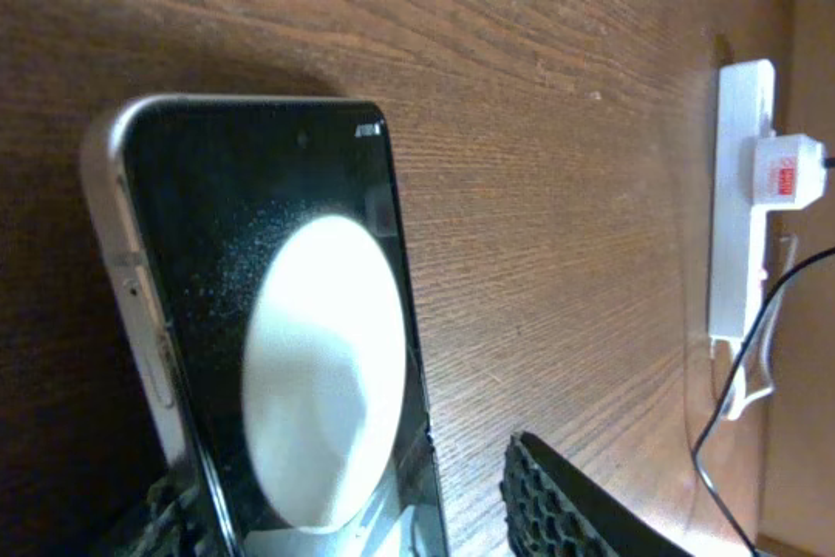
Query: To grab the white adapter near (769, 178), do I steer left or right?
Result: Relative to the end effector, the white adapter near (769, 178) falls on the right.
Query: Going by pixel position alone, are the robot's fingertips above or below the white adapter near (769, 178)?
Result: In the image, the robot's fingertips are below the white adapter near (769, 178).
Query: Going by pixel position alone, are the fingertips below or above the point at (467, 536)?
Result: The fingertips appear above the point at (467, 536) in the picture.
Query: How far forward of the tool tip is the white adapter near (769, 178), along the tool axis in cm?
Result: The axial distance from the jaws to the white adapter near (769, 178) is 26.3 cm.
